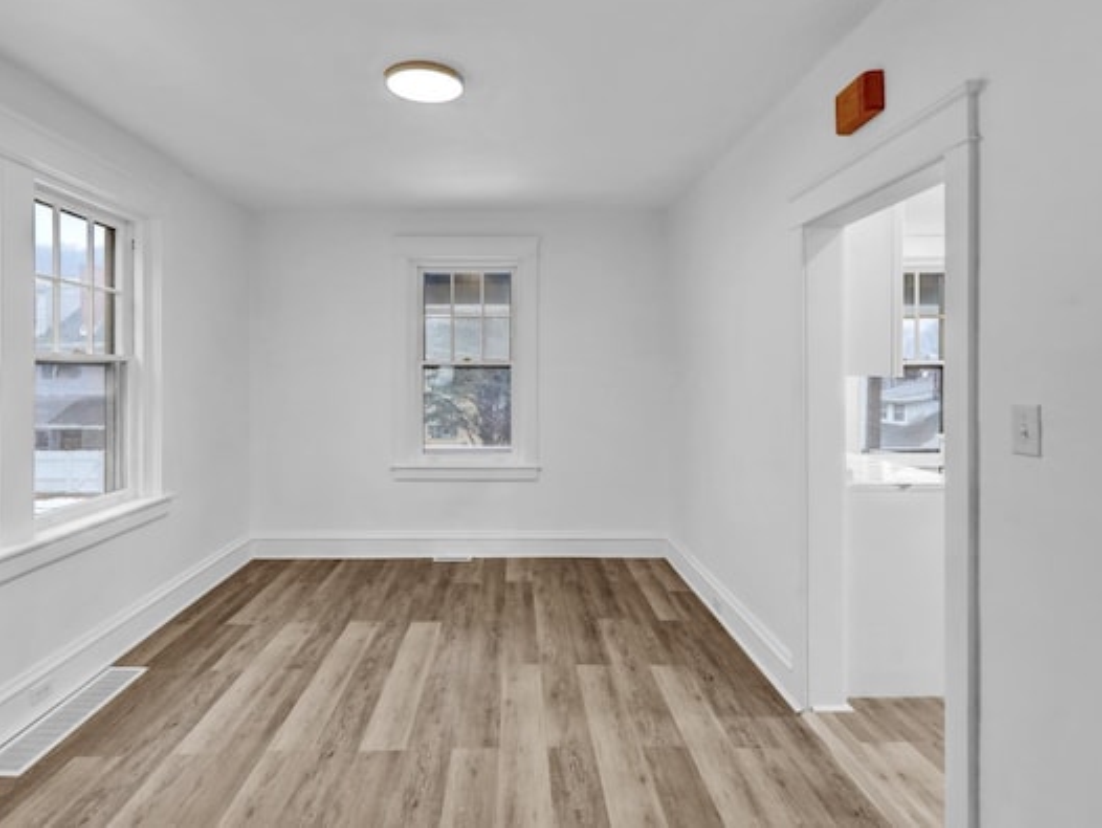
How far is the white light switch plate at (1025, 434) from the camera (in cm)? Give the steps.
Edge pixels: (1028, 404), (1028, 457)
True size: about 12.3 cm
Size in the image = 457 - 404 = 53 px
Focal length: about 660 px
Depth = focal length * true size / size in the image = 660 * 12.3 / 53 = 153.2 cm
